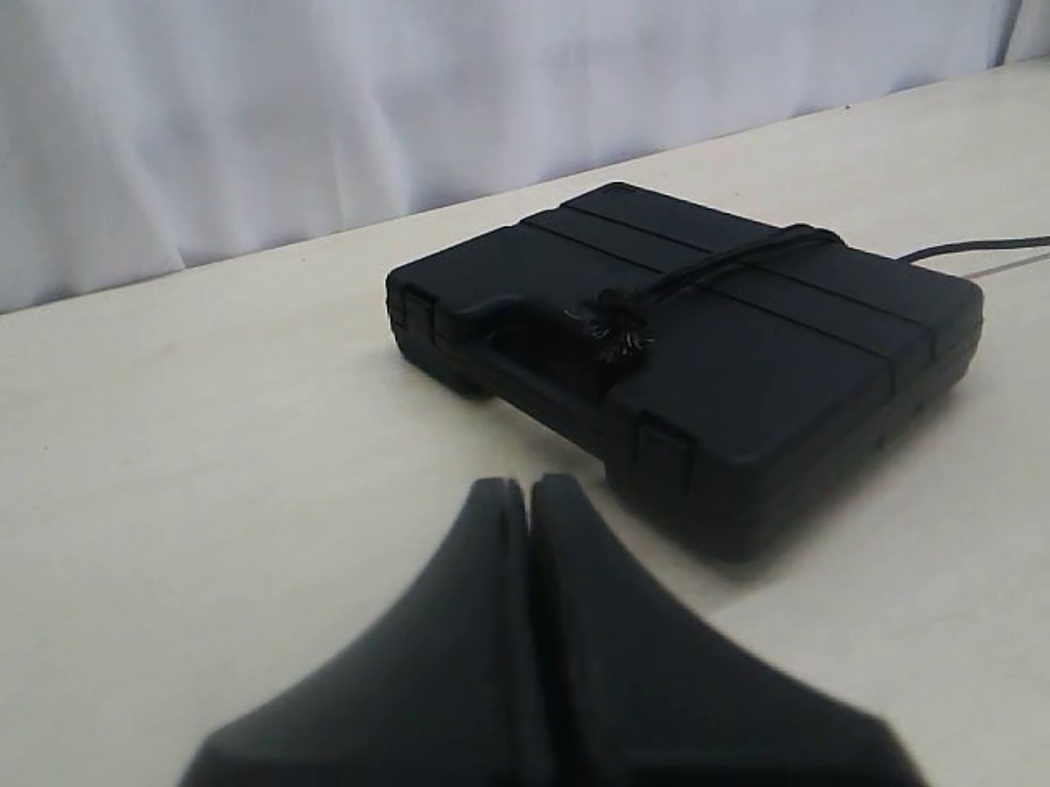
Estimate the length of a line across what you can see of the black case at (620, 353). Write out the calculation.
Real span ~ 28.0 cm
Opposite edges: (387, 285), (892, 433)
Span in the image = sqrt((892 - 387)**2 + (433 - 285)**2) = 526 px
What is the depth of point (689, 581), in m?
0.35
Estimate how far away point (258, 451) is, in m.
0.44
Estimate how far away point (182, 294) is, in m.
0.61
